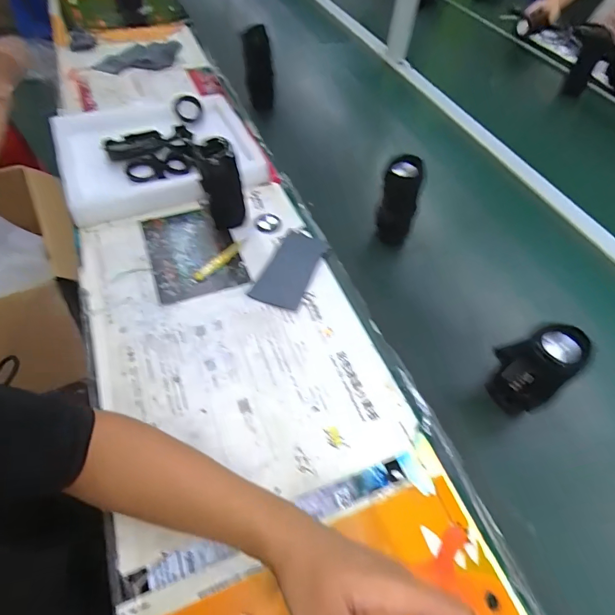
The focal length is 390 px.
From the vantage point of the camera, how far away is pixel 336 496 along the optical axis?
1.474ft

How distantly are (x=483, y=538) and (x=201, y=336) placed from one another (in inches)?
16.94

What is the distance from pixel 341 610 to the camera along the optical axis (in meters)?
0.25

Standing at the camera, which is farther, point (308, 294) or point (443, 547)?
point (308, 294)

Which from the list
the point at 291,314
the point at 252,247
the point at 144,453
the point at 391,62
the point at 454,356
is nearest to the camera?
the point at 144,453

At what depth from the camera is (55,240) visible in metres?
0.93

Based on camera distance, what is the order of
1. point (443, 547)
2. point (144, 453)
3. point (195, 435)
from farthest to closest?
1. point (195, 435)
2. point (443, 547)
3. point (144, 453)

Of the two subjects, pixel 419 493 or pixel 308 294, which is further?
pixel 308 294

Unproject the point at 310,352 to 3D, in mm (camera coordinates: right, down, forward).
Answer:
(5, 65, 566)

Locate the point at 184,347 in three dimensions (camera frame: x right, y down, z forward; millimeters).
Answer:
(-173, 56, 549)

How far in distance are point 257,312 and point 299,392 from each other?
14.2cm

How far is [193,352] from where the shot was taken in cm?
54.6

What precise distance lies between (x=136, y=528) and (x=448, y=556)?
0.33 m

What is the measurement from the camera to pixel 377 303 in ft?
2.54

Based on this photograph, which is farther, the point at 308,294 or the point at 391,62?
the point at 391,62

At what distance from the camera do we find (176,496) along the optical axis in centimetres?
35.8

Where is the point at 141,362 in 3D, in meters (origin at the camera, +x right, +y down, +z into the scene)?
(-0.226, 0.075, 0.533)

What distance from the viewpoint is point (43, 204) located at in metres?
0.90

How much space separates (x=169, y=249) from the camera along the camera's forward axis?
667 mm

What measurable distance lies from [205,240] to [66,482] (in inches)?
16.75

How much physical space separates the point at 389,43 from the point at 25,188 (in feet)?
3.41

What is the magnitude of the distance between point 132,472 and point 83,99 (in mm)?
943

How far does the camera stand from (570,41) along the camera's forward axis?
137.0 centimetres
